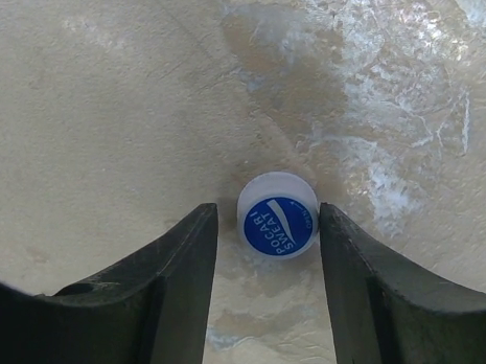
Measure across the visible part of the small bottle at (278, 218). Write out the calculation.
True size ~ 3.1 cm
Endpoints: (278, 172), (278, 258)
Size in pixels = 258 - 172 = 86 px
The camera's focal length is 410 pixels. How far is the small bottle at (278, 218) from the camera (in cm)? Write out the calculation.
Distance = focal length * true size / size in pixels = 410 * 3.1 / 86 = 14.8 cm
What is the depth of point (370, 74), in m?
0.139
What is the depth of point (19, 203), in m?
0.159
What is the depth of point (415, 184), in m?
0.156
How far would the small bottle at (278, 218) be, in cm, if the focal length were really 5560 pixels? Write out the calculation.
Distance = focal length * true size / size in pixels = 5560 * 3.1 / 86 = 200.4 cm
